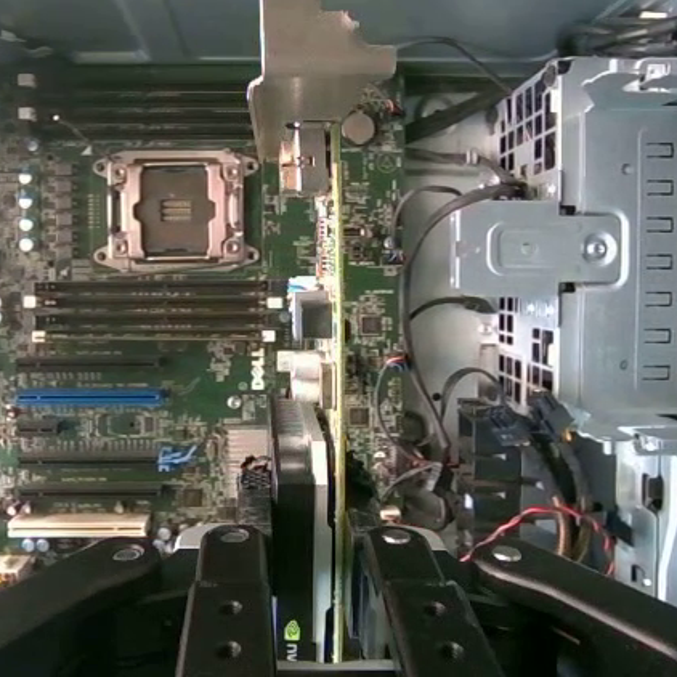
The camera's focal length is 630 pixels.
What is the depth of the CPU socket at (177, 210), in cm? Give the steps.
Physical size: about 8.4 cm
Endpoints: (106, 210), (243, 210)
Size in pixels = 243 - 106 = 137 px
Depth = focal length * physical size / size in pixels = 630 * 8.4 / 137 = 38.6 cm
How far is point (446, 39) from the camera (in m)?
0.35
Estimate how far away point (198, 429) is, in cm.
40.1
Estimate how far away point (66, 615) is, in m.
0.08
